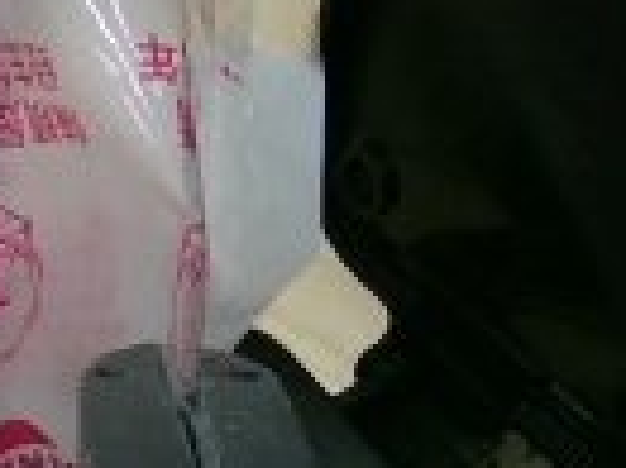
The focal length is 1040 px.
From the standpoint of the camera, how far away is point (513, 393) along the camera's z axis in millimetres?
133

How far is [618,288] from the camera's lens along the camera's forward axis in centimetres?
11.7

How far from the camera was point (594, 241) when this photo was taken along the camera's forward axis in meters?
0.118

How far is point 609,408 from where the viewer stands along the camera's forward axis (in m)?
0.121

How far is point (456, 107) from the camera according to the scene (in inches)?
5.15

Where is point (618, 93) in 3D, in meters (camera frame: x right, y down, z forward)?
(0.028, -0.013, 0.111)

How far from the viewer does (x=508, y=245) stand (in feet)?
0.423

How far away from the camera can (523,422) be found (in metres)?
0.131

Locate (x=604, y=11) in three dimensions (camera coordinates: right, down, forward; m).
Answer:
(0.026, -0.020, 0.110)

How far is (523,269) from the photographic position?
128 mm

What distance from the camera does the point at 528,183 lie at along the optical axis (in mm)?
124
